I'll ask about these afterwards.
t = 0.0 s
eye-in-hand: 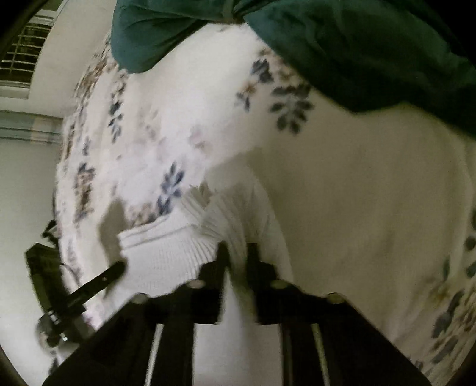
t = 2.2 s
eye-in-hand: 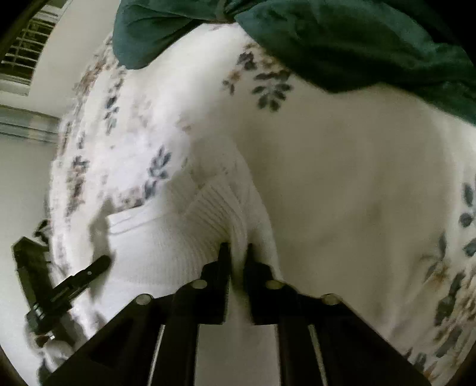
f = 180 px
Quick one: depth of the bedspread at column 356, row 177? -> 11.3 cm
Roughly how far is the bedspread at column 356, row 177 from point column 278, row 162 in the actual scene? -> 6.2 cm
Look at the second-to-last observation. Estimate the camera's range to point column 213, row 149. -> 16.8 cm
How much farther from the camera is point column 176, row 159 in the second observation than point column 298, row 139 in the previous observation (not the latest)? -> 5.0 cm
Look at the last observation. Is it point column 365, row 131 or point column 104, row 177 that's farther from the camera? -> point column 104, row 177
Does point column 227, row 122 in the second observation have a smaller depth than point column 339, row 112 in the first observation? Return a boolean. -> false
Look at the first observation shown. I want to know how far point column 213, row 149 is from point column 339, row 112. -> 11.7 cm
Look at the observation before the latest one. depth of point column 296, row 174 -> 13.5 cm
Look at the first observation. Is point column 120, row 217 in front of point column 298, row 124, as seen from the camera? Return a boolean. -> false
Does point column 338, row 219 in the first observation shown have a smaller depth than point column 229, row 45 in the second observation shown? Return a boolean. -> true
